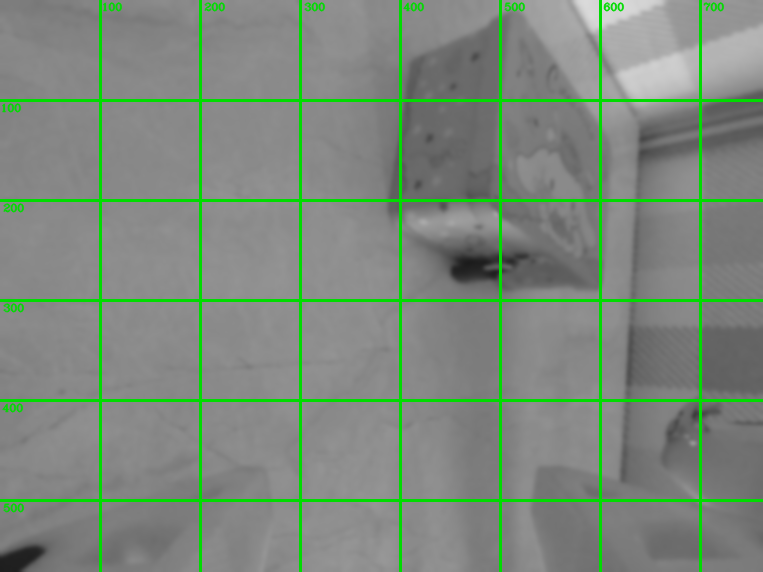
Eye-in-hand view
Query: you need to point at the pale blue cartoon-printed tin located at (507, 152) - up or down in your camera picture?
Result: Up.
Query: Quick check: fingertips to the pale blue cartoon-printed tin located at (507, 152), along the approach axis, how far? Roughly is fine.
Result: 0.21 m.
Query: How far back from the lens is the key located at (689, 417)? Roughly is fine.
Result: 0.18 m.
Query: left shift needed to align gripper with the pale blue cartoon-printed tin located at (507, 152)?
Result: No.
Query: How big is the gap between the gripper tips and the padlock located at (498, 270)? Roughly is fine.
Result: 0.27 m.
